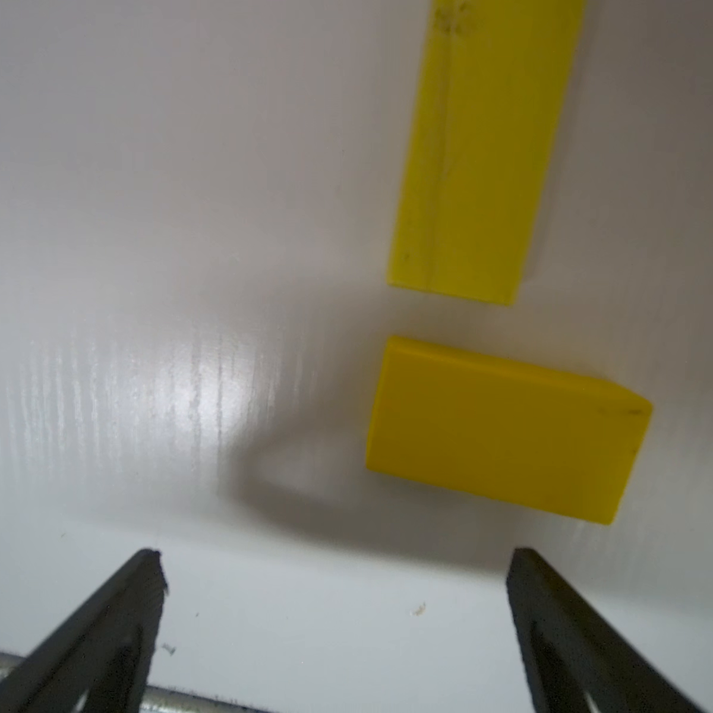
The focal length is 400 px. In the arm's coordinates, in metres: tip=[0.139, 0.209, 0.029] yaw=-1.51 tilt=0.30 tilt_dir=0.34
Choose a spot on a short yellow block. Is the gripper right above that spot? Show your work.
Short yellow block: pixel (504, 432)
Going straight down, the gripper lands at: (336, 520)
Gap right in the picture ≈ 0.040 m
Gap up in the picture ≈ 0.033 m
Picture right, in the arm's axes = (cos(yaw), sin(yaw)) = (cos(-1.51), sin(-1.51)) = (0.061, -0.998)
Picture up, in the arm's axes = (-sin(yaw), cos(yaw)) = (0.998, 0.061)
Move = gap right × picture right + gap up × picture up = 0.040 × (0.061, -0.998) + 0.033 × (0.998, 0.061) = (0.035, -0.038) m
Target = tip + move = (0.139, 0.209) + (0.035, -0.038) = (0.174, 0.171) m
Distance to move = √(0.035² + (-0.038)²) = 0.052 m
Lined up (within 0.02 m)? 0.052 ≥ 0.02, so no
